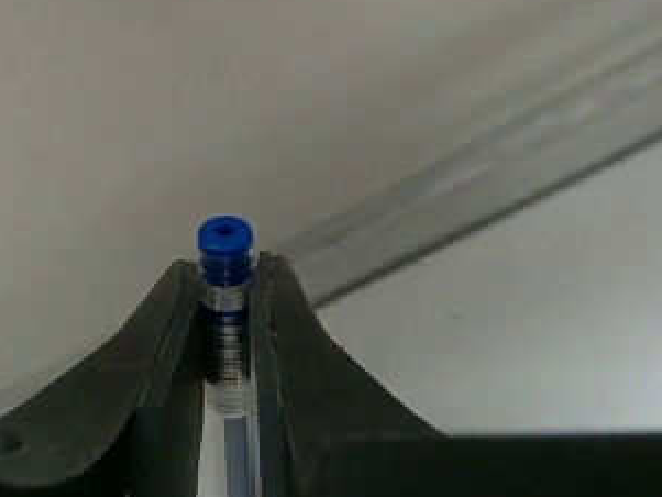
**Which object lies further away from the lens, the spot at pixel x=656, y=251 or the spot at pixel x=313, y=253?
A: the spot at pixel x=313, y=253
B: the spot at pixel x=656, y=251**
A

**the depth at the spot at pixel x=108, y=38?
A: 30.7 cm
B: 16.5 cm**
A

**Not the pixel distance, the real one: how far is the spot at pixel x=403, y=168 from the spot at pixel x=341, y=271?
A: 9.9 cm
B: 15.1 cm
C: 23.1 cm
D: 6.5 cm**
D

**What depth does the camera see the spot at pixel x=341, y=271 at?
A: 96.8 cm
B: 46.6 cm**
B

**How far off is the spot at pixel x=403, y=168 from whoever took this picture?
A: 22.2 cm
B: 15.3 cm
C: 47.2 cm
D: 32.4 cm**
C

**what depth is the spot at pixel x=410, y=262 at
A: 97.1 cm
B: 208.8 cm
C: 448.9 cm
D: 45.2 cm**
D

**Tell me how far into the scene the spot at pixel x=583, y=148 sits, measured from the camera.
A: 65.1 cm
B: 44.3 cm**
B

